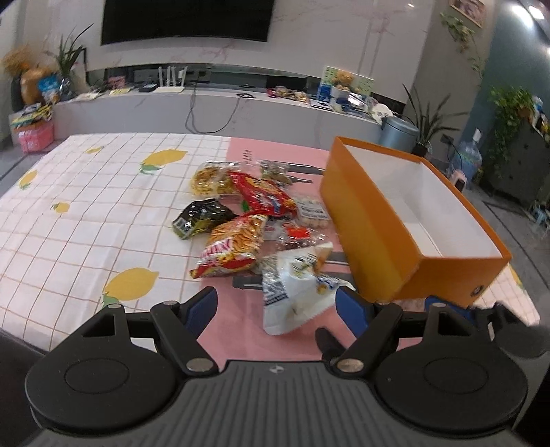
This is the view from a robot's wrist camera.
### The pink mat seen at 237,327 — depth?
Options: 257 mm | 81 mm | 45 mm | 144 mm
257 mm

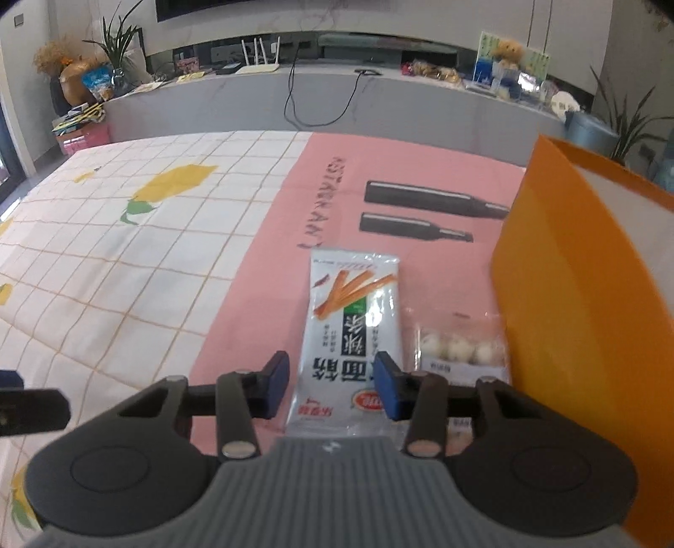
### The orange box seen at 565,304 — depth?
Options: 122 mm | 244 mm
122 mm

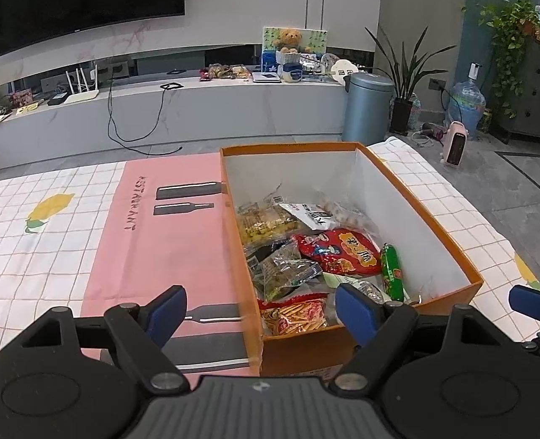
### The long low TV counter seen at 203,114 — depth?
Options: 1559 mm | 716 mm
1559 mm

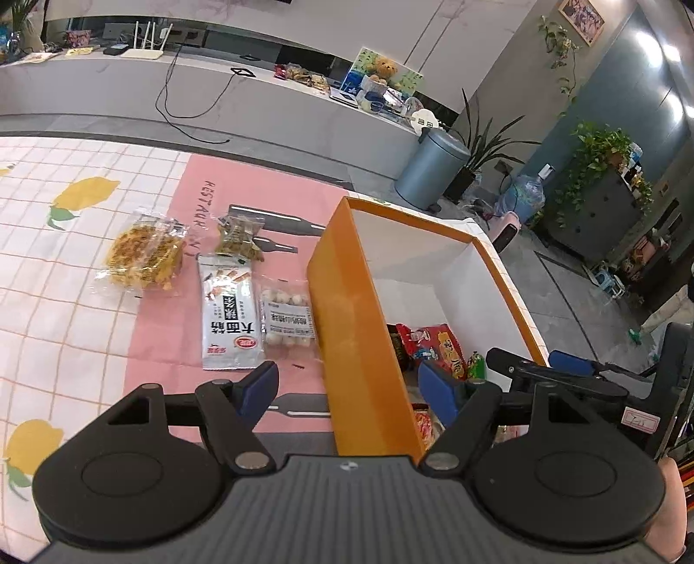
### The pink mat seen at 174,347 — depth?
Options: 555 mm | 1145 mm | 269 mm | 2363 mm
269 mm

